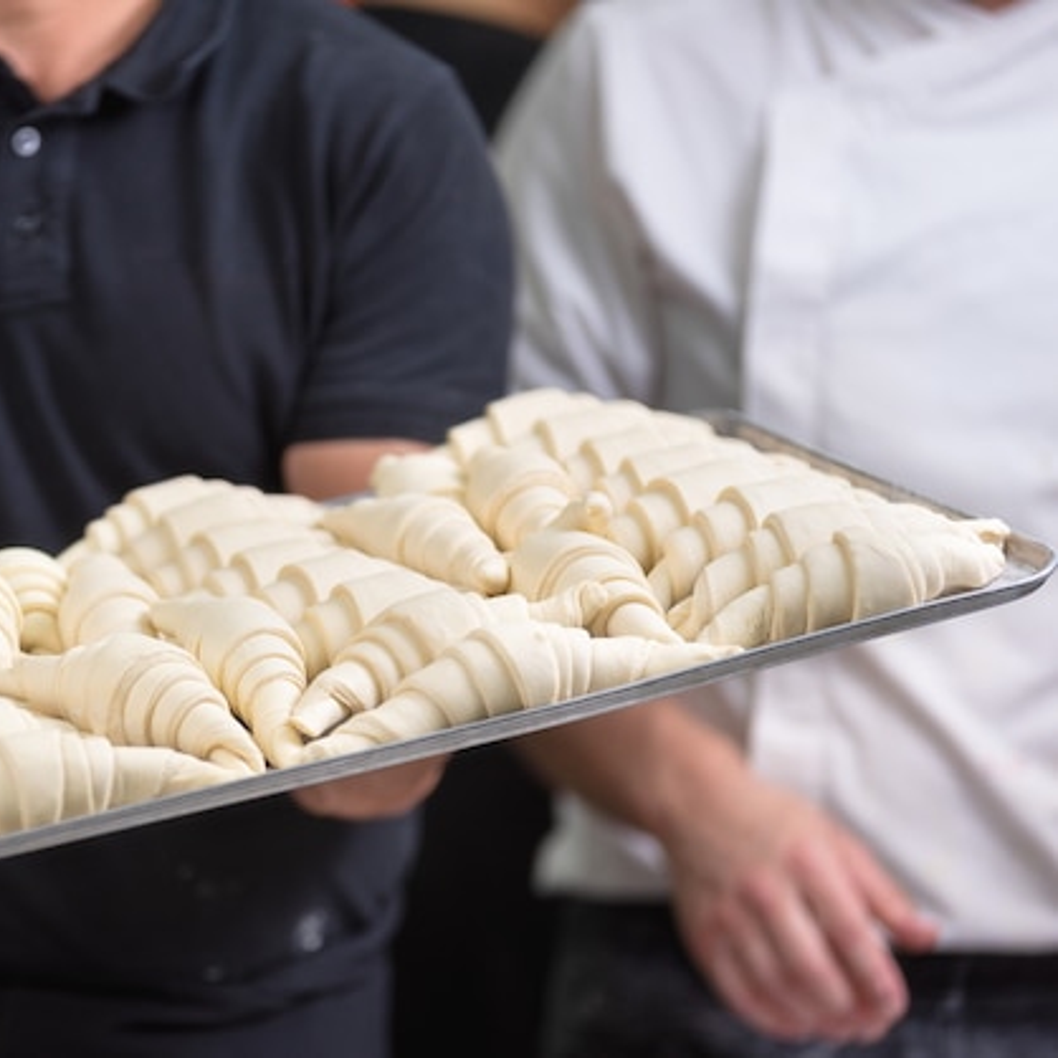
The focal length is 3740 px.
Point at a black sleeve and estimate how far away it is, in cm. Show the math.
Position in the image: (413, 269)
Opposite edges: (398, 431), (423, 67)
Size in pixels = √((423 - 398)² + (431 - 67)²) = 365 px
Real size ≈ 19.8 cm
Distance = focal length × real size / size in pixels = 3740 × 19.8 / 365 = 202.9 cm
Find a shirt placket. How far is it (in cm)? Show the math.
Position in the image: (29, 211)
Opposite edges: (24, 307), (34, 112)
Size in pixels = √((34 - 24)² + (307 - 112)²) = 195 px
Real size ≈ 10.5 cm
Distance = focal length × real size / size in pixels = 3740 × 10.5 / 195 = 201.4 cm
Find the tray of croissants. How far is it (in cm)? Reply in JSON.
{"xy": [269, 634], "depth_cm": 171.6}
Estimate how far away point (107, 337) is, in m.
2.019
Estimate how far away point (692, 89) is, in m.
2.287
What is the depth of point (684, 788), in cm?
223.4
